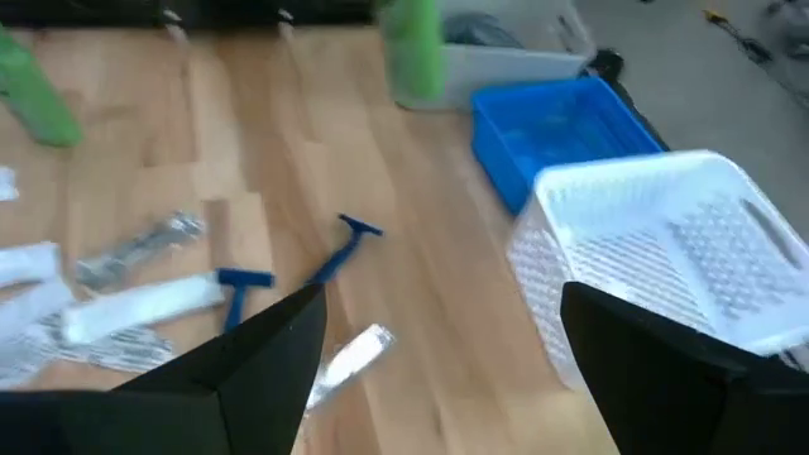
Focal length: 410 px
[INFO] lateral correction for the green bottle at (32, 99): left
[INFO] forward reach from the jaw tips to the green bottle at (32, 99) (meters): 0.200
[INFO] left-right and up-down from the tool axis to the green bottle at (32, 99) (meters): left by 0.277, then up by 0.040
